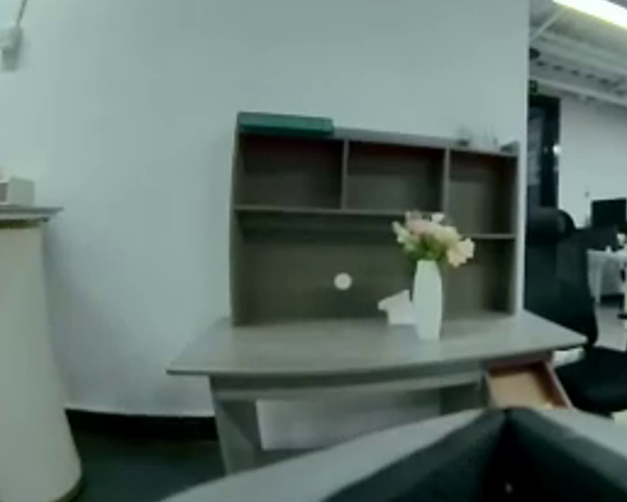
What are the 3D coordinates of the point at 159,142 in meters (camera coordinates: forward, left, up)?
(1.241, 0.503, 0.329)

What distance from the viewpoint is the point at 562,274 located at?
4.665 ft

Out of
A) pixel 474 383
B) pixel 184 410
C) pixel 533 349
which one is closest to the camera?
pixel 533 349

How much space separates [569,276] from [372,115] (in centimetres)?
116.1

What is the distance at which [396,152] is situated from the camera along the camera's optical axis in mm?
1165

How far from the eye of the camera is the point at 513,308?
1.100m

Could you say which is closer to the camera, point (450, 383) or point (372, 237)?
point (450, 383)

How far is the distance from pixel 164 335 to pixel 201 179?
1.658 ft

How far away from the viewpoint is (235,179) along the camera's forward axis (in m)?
1.127

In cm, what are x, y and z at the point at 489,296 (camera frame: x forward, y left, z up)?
(120.3, -60.1, -17.1)

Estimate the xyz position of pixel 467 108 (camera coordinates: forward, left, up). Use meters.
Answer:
(1.156, -0.499, 0.506)

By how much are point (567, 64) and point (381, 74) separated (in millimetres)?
3235

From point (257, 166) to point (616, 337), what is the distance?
305.2 centimetres

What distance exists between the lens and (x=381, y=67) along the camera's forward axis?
116.5 cm

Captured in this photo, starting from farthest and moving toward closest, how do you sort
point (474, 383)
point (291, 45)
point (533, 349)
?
point (291, 45), point (474, 383), point (533, 349)

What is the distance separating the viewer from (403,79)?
3.817 feet

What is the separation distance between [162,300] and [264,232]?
0.401 m

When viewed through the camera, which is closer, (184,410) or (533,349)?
(533,349)

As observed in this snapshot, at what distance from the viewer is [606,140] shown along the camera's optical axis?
10.940 feet

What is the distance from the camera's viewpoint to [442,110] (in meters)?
1.163

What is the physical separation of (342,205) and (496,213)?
551 millimetres

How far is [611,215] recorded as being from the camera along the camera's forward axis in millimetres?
2802

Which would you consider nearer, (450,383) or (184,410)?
(450,383)
